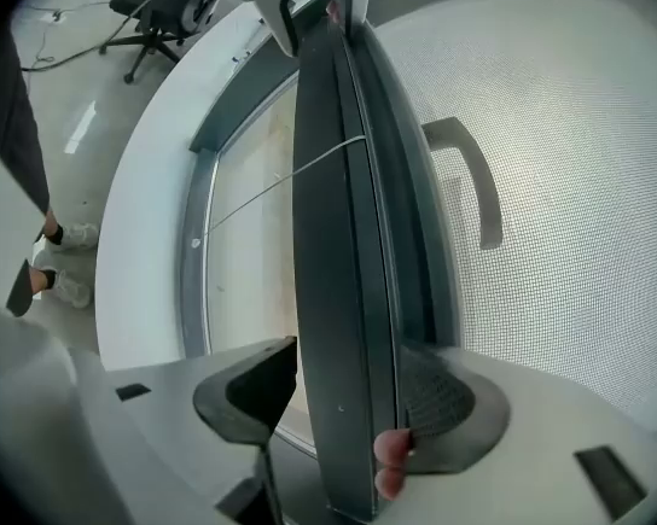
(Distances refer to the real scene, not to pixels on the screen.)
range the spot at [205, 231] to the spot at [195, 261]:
11 centimeters
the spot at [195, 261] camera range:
54 centimeters
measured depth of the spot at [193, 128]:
51 centimeters
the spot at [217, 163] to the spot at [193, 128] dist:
18 centimeters
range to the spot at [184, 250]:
53 centimeters
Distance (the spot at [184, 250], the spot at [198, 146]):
38 centimeters
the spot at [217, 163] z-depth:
58 centimeters
